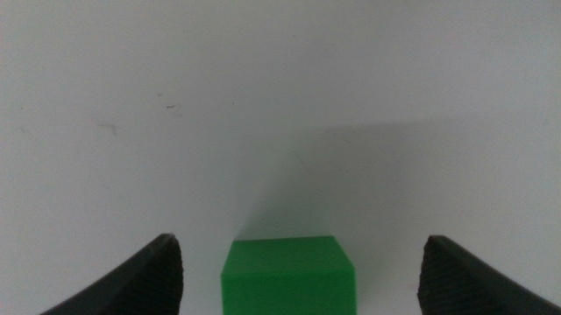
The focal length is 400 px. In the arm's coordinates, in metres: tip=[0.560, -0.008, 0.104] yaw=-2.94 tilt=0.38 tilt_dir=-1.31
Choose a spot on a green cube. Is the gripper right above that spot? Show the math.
Green cube: pixel (287, 275)
Going straight down, the gripper lands at: (298, 226)
Gap right in the image ~ -0.005 m
Gap up in the image ~ -0.013 m
Image right, in the arm's axes = (cos(yaw), sin(yaw)) = (cos(-2.94), sin(-2.94)) = (-0.980, -0.200)
Image up, in the arm's axes = (-sin(yaw), cos(yaw)) = (0.200, -0.980)
Move = gap right * image right + gap up * image up = -0.005 * (-0.980, -0.200) + (-0.013) * (0.200, -0.980) = (0.002, 0.014) m
Target = tip + move = (0.560, -0.008) + (0.002, 0.014) = (0.562, 0.006) m
Distance to move = sqrt(0.002**2 + 0.014**2) = 0.014 m
Lined up (within 0.02 m)? 0.014 < 0.02, so yes
